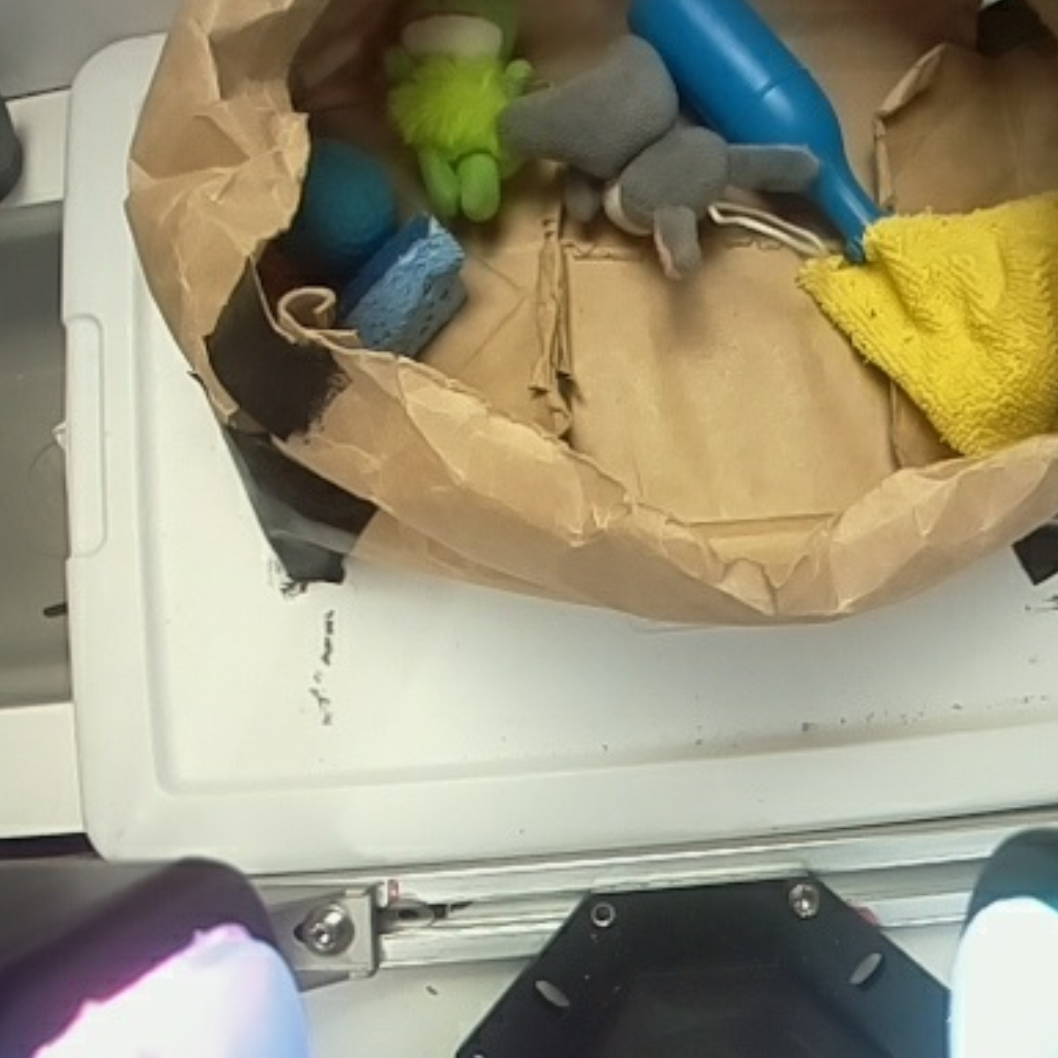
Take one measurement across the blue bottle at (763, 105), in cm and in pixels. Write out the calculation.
Physical size ≈ 3.2 cm
Opposite edges: (726, 138), (808, 68)
Apparent size = √((808 - 726)² + (138 - 68)²) = 108 px
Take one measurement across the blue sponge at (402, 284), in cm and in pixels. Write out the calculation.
Physical size ≈ 2.8 cm
Opposite edges: (373, 259), (446, 323)
Apparent size = √((446 - 373)² + (323 - 259)²) = 97 px
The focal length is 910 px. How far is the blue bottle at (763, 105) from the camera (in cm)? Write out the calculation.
Distance from the camera = focal length × physical size / apparent size = 910 × 3.2 / 108 = 27.0 cm
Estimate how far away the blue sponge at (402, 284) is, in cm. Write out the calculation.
Distance from the camera = focal length × physical size / apparent size = 910 × 2.8 / 97 = 26.3 cm
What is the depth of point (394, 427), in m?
0.17
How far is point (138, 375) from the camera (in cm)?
29.8
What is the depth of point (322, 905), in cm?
27.3
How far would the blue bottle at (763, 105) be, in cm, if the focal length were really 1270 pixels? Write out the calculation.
Distance from the camera = focal length × physical size / apparent size = 1270 × 3.2 / 108 = 37.6 cm
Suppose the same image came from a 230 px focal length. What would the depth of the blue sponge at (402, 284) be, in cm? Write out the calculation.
Distance from the camera = focal length × physical size / apparent size = 230 × 2.8 / 97 = 6.6 cm
